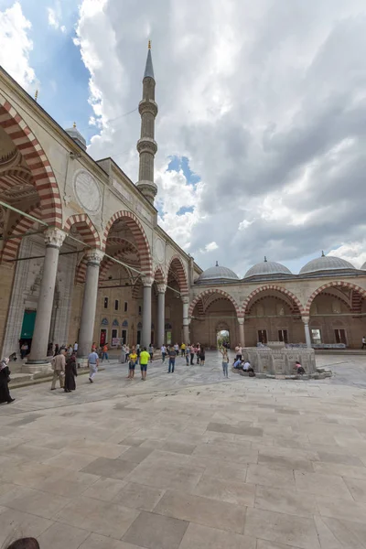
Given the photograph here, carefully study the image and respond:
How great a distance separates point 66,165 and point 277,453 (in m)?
10.5

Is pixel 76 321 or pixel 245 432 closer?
pixel 245 432

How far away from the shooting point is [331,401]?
19.4 feet

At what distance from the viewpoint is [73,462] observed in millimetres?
2906

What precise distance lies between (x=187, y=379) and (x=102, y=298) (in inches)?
523

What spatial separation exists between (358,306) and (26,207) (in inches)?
1024

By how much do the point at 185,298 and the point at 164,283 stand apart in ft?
17.8

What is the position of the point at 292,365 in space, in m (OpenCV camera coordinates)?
(4.33, 3.60, 10.09)

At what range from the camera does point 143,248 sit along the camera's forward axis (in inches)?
607

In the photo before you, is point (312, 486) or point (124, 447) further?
point (124, 447)

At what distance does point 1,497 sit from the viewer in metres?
2.25

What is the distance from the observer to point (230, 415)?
4.67 m

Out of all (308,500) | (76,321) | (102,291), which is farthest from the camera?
(102,291)

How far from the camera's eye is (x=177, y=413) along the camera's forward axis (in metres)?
4.84

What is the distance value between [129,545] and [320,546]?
4.23ft

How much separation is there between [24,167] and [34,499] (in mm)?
11287

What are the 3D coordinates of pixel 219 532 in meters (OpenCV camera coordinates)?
(0.26, 1.87, 1.85)

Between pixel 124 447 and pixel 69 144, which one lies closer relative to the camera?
pixel 124 447

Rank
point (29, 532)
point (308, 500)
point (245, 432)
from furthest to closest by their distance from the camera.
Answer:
point (245, 432) → point (308, 500) → point (29, 532)

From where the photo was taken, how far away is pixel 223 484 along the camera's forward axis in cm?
249

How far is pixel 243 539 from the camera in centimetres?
178

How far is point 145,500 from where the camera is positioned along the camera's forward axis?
87.5 inches

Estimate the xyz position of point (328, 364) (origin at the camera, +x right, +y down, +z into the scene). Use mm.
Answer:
(7813, 4825, 13648)
